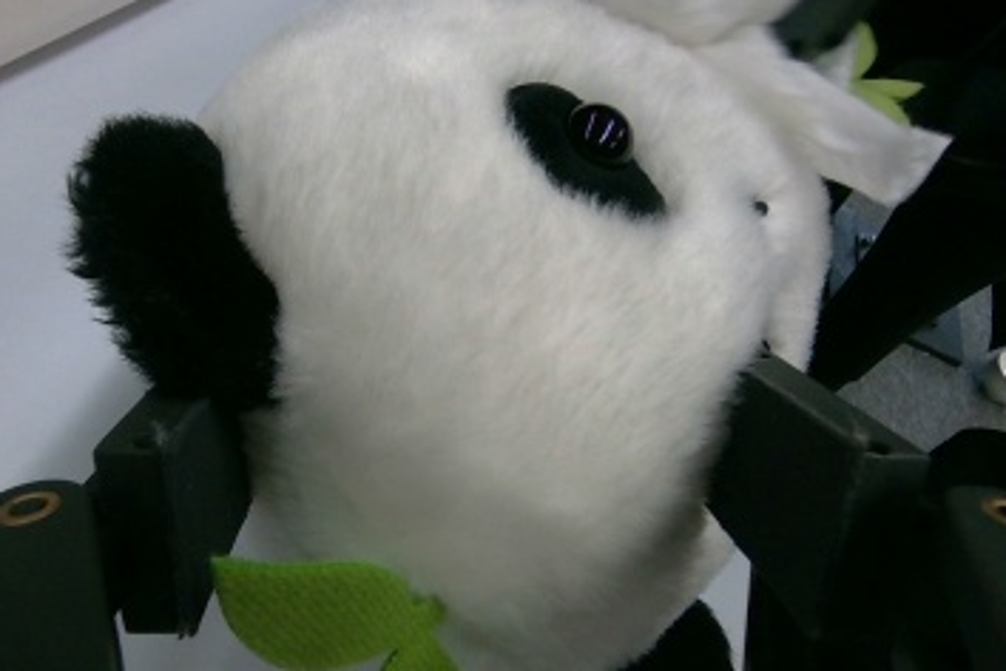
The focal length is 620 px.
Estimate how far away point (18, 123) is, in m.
0.237
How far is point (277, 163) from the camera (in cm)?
7.9
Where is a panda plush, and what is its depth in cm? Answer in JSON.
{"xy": [461, 251], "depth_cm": 7.7}
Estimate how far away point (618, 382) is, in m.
0.079
